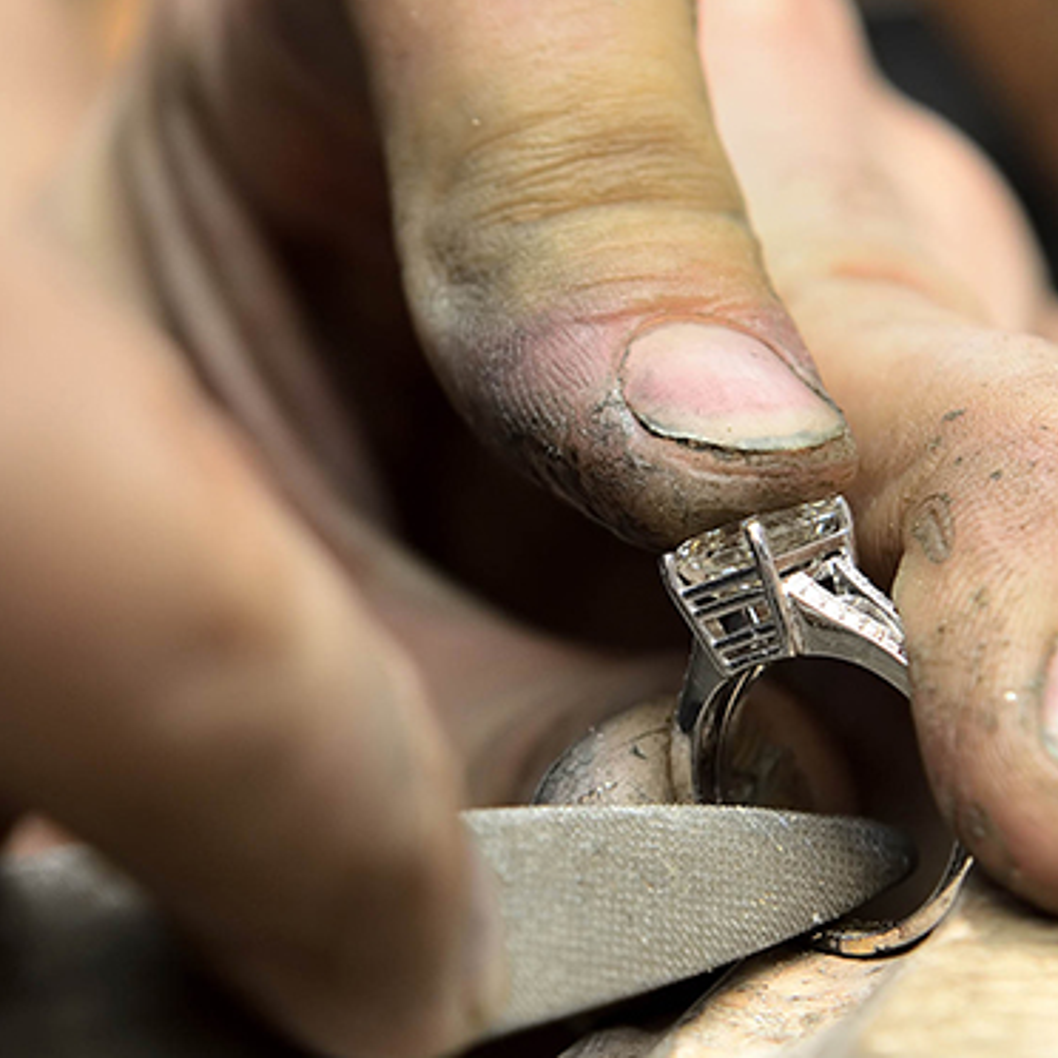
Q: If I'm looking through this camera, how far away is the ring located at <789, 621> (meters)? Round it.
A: 0.16 meters
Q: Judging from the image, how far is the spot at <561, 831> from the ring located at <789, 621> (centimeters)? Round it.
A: 2 centimeters
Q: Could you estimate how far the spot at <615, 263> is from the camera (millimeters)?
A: 169 millimeters
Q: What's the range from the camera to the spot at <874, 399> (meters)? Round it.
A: 0.17 meters
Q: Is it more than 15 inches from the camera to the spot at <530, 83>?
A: nope
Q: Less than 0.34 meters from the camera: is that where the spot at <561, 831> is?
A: yep
